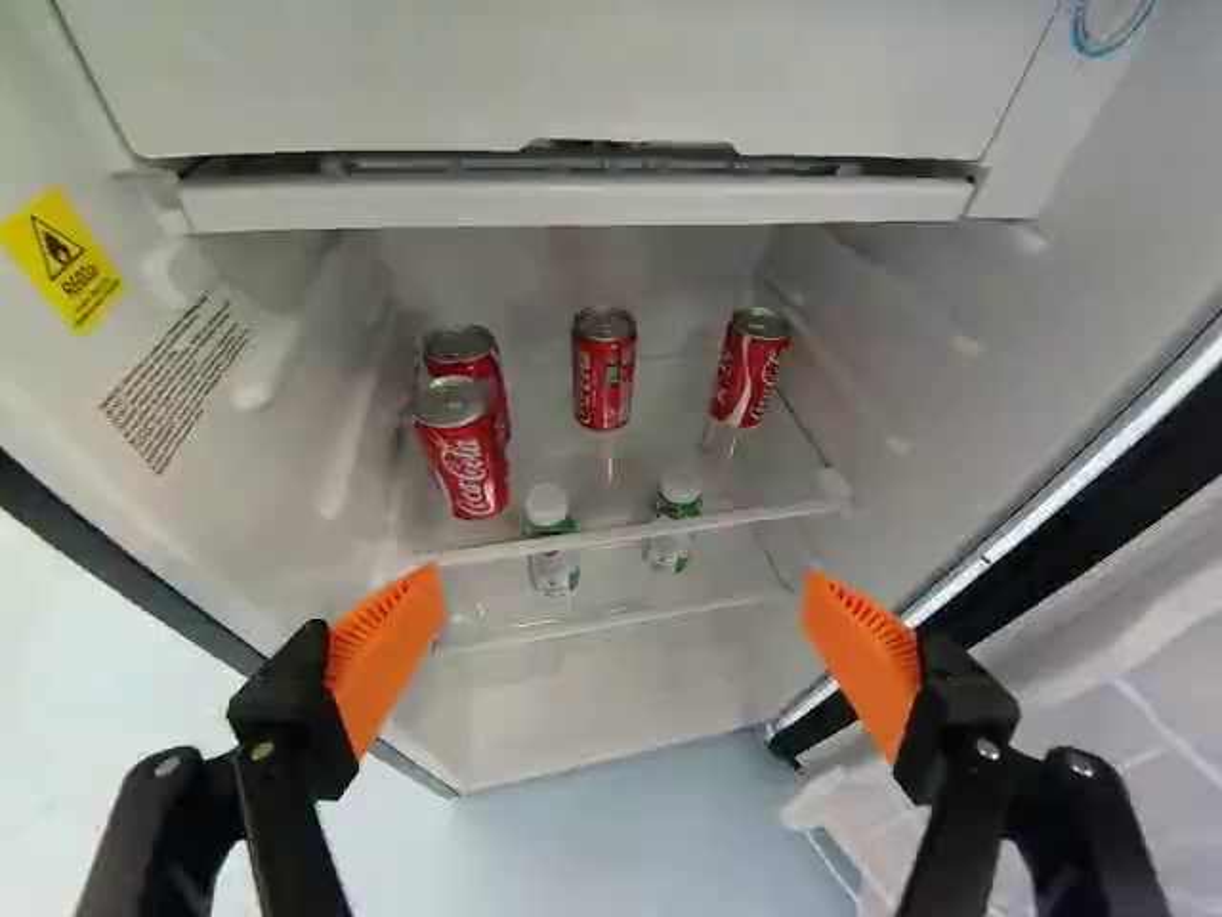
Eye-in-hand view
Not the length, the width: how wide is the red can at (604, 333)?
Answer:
2 in
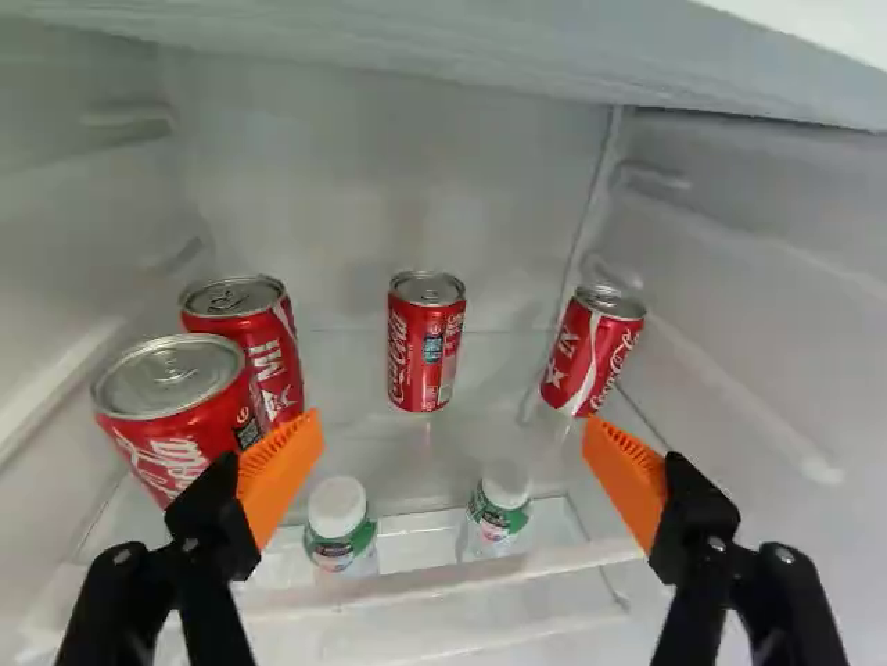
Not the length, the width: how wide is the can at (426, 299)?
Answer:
2 in
